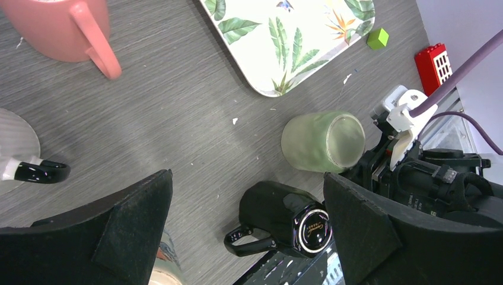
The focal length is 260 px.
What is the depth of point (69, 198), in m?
0.269
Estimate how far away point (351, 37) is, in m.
0.451
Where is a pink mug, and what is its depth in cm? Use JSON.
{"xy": [63, 26], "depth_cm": 20.4}
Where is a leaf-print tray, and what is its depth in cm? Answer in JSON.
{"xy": [285, 35], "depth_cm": 39.1}
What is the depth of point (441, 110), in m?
0.594
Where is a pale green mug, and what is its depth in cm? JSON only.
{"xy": [324, 136], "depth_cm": 31.9}
